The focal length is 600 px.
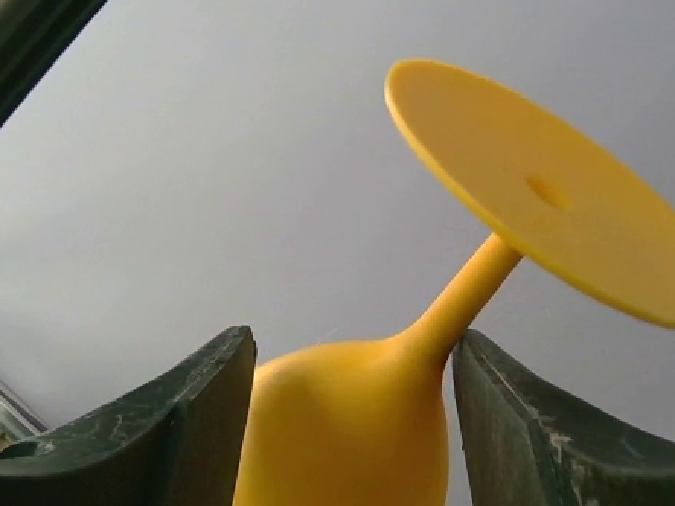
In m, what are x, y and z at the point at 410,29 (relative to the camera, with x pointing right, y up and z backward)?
(0.090, 0.273, -0.736)

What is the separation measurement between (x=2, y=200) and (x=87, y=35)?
0.793 feet

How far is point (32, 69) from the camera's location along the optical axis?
2.88 m

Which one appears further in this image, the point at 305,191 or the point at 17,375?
the point at 17,375

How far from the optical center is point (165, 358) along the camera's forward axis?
79.6cm

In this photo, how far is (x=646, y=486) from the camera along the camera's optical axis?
0.159ft

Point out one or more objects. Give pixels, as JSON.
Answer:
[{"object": "yellow wine glass", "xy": [339, 476]}]

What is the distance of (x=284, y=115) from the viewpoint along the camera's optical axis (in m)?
0.76

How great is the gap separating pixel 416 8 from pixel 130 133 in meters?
0.39

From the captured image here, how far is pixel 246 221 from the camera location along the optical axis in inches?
30.34

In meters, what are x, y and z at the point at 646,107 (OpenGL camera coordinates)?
(0.379, 0.178, -0.719)

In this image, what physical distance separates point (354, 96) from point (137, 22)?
289 millimetres

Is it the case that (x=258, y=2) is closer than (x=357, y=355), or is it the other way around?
(x=357, y=355)

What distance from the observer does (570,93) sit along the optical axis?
72.6cm

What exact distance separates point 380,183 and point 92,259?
0.39 m

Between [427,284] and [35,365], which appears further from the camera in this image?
[35,365]

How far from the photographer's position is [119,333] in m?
0.80

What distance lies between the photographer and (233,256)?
2.545 ft
